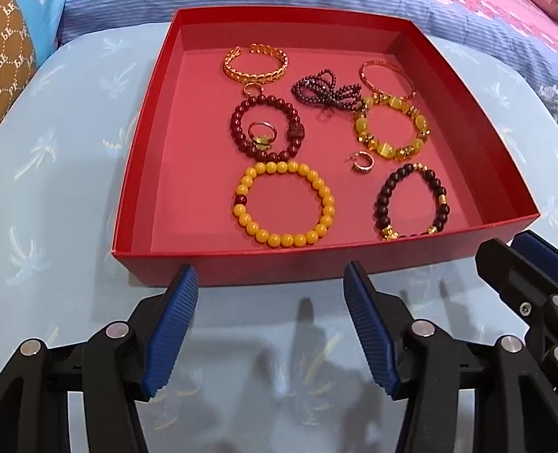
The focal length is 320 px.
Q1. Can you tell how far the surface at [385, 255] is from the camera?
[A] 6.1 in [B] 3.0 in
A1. A

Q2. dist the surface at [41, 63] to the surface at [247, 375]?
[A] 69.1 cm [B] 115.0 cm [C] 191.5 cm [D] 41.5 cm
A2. D

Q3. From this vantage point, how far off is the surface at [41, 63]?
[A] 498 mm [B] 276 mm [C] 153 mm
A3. B

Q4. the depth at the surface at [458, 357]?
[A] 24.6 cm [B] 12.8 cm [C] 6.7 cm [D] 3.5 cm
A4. C

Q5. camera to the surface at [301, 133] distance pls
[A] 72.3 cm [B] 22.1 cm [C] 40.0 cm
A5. B

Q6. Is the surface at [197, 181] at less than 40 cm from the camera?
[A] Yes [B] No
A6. A

